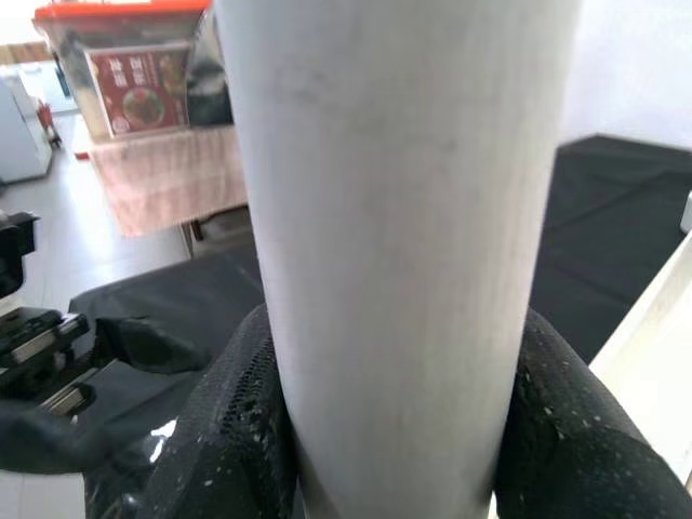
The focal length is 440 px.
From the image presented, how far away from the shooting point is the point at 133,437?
11.55 inches

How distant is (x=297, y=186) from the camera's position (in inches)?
2.16

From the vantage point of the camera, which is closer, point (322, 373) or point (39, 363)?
point (322, 373)

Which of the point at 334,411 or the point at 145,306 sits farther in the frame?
the point at 145,306

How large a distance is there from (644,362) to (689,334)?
0.155 ft

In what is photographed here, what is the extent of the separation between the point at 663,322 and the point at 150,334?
0.339 m

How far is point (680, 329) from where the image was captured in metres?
0.296

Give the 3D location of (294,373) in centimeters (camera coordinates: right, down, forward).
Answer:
(-0.7, 1.6, 6.0)

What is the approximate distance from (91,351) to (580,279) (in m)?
0.417

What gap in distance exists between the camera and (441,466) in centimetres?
6.0

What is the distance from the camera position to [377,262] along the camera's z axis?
5.5 centimetres

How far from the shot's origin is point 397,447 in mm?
58

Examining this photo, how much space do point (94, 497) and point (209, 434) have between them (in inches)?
10.51

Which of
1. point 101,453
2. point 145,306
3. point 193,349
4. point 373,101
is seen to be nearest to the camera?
point 373,101

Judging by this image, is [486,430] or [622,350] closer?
[486,430]

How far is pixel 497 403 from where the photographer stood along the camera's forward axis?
0.200 ft

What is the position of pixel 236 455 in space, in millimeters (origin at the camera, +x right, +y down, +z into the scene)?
(-14, 26, 56)

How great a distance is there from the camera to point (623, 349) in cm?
27.9

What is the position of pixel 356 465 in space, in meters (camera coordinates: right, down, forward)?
(0.001, 0.029, 0.060)

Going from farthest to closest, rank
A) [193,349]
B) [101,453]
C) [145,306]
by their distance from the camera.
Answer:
[145,306] → [193,349] → [101,453]

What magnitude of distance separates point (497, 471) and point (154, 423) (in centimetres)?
29.5

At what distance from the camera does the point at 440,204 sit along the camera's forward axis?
0.053 metres
